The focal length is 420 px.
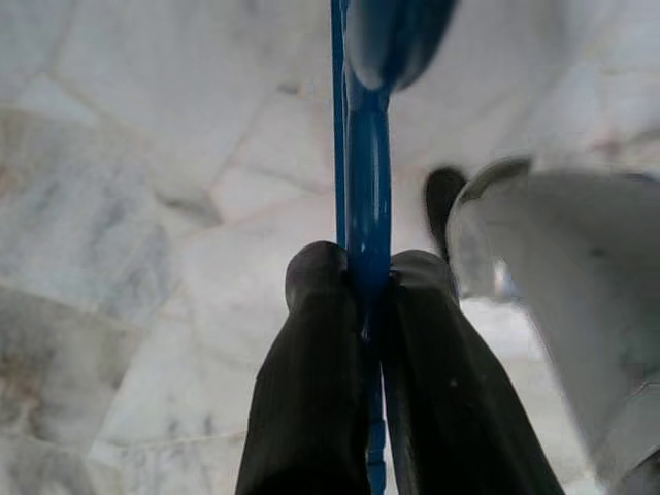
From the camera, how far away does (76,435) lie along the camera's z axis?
0.80 metres

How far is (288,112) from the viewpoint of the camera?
61.4cm

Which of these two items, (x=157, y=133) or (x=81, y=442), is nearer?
(x=157, y=133)

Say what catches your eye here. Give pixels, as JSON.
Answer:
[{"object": "blue plastic hanger", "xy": [368, 155]}]

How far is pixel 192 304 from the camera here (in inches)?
27.84

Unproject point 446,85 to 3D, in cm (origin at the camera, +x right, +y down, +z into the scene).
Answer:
(15.3, -22.2, 57.5)

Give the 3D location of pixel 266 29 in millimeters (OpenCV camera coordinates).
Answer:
(-97, -308, 591)

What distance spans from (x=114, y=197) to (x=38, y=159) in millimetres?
146

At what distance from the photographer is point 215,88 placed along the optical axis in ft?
2.05

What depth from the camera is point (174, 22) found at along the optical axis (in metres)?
0.61

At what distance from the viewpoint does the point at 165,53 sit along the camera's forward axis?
0.62 meters

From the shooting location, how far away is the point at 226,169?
0.65 meters

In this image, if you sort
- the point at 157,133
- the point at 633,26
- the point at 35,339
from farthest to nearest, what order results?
1. the point at 35,339
2. the point at 157,133
3. the point at 633,26

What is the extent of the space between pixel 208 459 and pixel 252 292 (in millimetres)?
343

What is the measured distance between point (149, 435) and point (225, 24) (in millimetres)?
726

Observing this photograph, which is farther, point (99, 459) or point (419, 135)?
point (99, 459)

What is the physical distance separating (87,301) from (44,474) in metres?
0.41

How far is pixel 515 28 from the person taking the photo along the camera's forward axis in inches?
21.71
